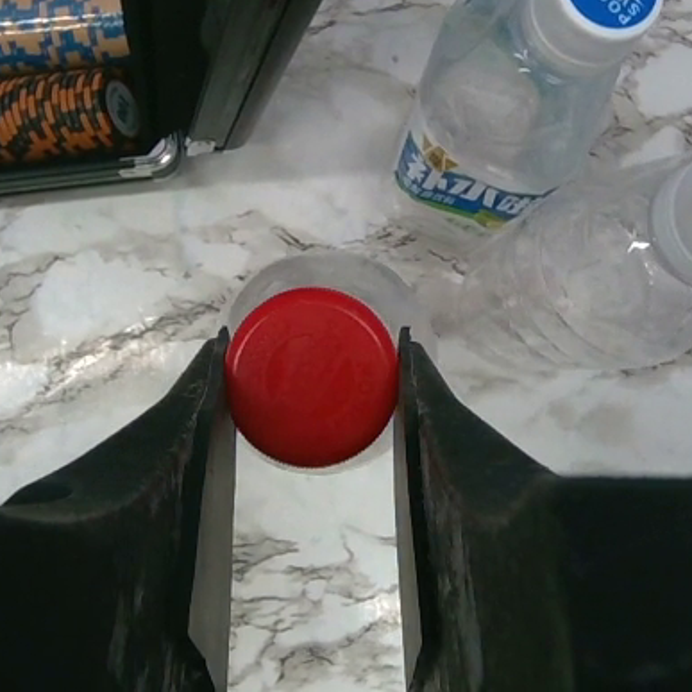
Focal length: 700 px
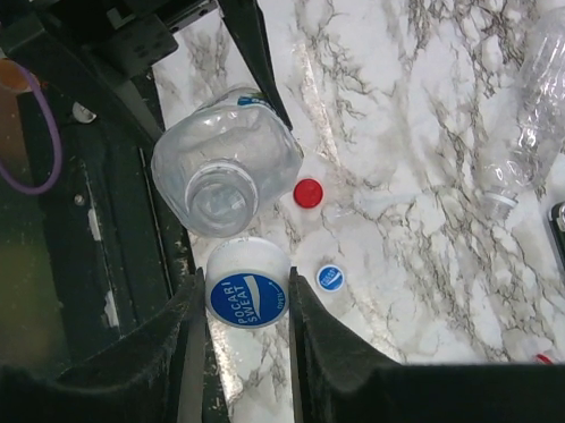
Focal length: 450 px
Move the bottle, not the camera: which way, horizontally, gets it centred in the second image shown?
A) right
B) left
B
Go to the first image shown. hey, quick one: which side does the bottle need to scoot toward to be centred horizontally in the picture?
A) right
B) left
B
